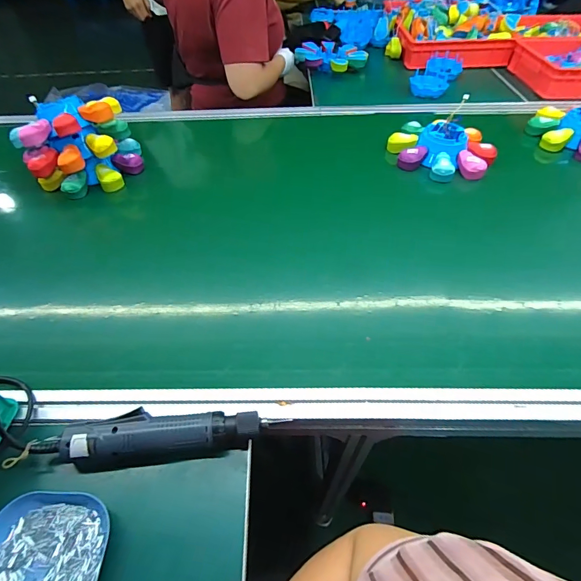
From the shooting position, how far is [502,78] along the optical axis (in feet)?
4.01

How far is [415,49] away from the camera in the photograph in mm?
1205

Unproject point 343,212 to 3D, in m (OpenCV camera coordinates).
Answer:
(0.296, -0.443, 2.099)

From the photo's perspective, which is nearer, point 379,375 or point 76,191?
point 379,375

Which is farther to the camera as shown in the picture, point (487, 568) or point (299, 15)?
point (299, 15)

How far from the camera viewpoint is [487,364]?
528mm

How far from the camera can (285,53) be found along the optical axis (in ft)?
4.02

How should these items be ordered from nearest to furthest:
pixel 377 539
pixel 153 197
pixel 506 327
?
pixel 377 539, pixel 506 327, pixel 153 197

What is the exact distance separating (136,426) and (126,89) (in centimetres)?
230.8

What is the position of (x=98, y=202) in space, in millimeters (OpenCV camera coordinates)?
(-465, -213, 870)

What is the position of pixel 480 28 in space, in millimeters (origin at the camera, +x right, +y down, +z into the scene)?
(661, -916, 1285)

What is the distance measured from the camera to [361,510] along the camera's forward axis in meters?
1.06

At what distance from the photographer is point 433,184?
33.93 inches

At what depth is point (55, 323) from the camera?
0.58 meters

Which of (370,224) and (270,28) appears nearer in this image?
(270,28)

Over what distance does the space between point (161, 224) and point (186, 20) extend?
1.56 m

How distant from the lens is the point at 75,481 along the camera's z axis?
1.465 ft

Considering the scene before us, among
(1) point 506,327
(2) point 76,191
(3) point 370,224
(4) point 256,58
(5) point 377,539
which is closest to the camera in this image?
(5) point 377,539

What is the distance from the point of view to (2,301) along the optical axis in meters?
1.47

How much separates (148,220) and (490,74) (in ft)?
6.46

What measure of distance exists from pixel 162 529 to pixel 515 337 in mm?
513

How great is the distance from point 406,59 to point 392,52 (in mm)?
94

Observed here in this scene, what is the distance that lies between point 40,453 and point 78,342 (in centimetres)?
17.1
